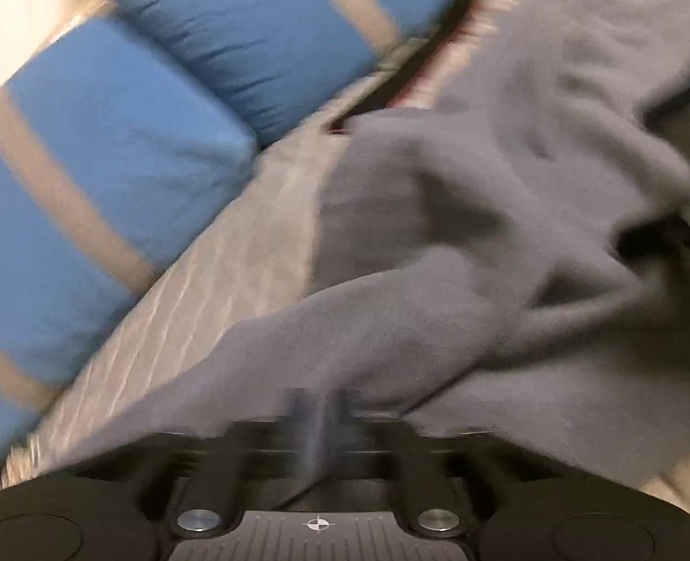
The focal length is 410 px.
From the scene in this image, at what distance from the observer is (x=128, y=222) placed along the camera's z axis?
1.250 ft

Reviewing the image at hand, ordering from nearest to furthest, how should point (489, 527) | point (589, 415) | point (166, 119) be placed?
1. point (489, 527)
2. point (589, 415)
3. point (166, 119)

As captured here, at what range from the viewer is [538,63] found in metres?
0.248

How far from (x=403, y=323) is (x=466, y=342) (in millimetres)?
24

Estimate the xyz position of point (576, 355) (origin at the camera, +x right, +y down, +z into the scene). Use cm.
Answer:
(8.4, 2.6, 12.9)

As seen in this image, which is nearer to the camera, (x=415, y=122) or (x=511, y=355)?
(x=511, y=355)

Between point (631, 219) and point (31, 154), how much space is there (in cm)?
50.4

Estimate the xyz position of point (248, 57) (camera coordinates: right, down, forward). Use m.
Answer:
(-0.101, -0.245, 0.388)

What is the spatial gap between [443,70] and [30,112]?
0.445 metres

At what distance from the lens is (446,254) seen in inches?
6.16

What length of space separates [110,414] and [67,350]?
129 millimetres

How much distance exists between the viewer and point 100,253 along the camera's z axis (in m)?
0.375

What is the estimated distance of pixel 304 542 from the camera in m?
0.055

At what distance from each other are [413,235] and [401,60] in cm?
32.9

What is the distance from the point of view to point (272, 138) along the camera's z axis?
0.442 metres

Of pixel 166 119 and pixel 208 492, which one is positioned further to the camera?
pixel 166 119

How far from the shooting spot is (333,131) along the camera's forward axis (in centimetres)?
37.5

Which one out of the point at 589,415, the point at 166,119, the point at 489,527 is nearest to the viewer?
the point at 489,527

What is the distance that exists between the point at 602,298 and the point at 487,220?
0.181 ft

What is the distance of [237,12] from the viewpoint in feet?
1.205

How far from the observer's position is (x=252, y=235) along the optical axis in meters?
0.344

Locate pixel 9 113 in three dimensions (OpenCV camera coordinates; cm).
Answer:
(-36.6, -19.6, 30.9)

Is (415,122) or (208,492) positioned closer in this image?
(208,492)
